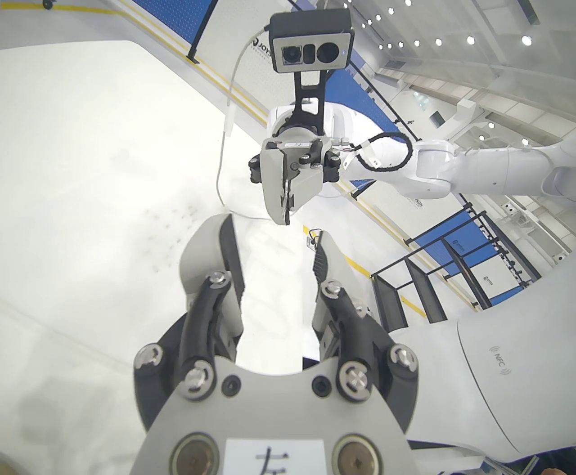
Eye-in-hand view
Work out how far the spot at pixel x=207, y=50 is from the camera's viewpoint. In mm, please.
Around 2419 millimeters.
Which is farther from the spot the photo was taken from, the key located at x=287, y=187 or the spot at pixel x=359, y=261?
The spot at pixel x=359, y=261 is further.
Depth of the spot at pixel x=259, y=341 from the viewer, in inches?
11.2 inches.
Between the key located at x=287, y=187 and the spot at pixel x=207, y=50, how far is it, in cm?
Straight line: 324.8 centimeters.
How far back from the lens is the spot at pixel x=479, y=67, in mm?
The camera is 4214 millimeters from the spot at pixel x=479, y=67.
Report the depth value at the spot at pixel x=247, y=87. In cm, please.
It's about 263.4 centimeters away.
